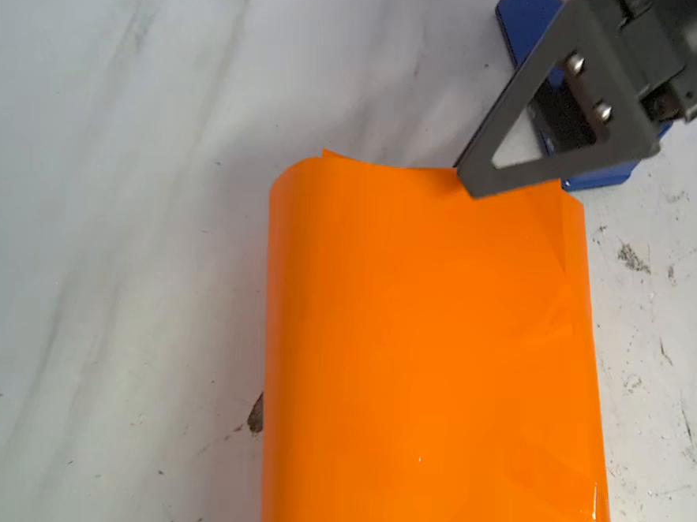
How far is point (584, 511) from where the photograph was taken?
21.2cm

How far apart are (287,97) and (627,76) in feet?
0.69

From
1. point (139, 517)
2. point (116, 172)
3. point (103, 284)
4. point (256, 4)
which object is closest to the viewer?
point (139, 517)

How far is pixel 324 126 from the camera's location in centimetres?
34.7

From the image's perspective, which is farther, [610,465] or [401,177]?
[610,465]

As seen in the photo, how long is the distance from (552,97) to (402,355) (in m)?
0.12

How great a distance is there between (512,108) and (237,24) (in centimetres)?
21.2

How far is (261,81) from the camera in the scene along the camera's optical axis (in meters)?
0.35

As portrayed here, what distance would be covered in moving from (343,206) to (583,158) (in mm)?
104

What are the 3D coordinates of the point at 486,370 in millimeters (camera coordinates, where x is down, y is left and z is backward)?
(45, -61, -225)

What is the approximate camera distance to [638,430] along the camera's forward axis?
1.016ft

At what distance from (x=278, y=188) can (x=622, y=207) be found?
0.26m

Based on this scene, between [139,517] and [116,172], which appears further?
[116,172]

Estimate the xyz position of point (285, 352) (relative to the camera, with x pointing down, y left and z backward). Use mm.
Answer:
(35, 24, -224)

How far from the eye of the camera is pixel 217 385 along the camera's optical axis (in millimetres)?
285

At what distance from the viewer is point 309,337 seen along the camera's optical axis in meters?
0.22

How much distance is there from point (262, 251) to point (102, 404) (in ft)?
0.34

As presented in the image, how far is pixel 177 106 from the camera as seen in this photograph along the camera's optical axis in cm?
33.4

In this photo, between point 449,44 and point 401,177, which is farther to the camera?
point 449,44

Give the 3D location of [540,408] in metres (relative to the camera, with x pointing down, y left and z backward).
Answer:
(0.061, -0.085, -0.223)

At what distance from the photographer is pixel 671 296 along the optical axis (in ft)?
1.14

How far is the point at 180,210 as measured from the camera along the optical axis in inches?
12.32

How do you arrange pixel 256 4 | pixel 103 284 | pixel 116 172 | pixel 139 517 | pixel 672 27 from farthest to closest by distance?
pixel 256 4
pixel 116 172
pixel 103 284
pixel 139 517
pixel 672 27
